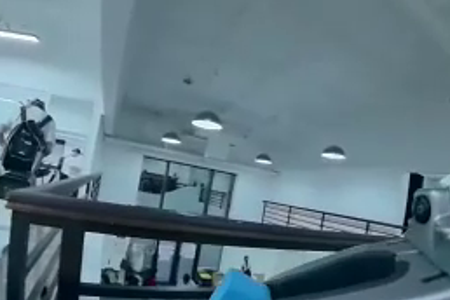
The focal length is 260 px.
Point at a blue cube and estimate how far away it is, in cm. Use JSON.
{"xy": [238, 293], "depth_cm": 13.9}
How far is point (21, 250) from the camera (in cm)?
61.7
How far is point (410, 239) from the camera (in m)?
0.15
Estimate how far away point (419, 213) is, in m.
0.14
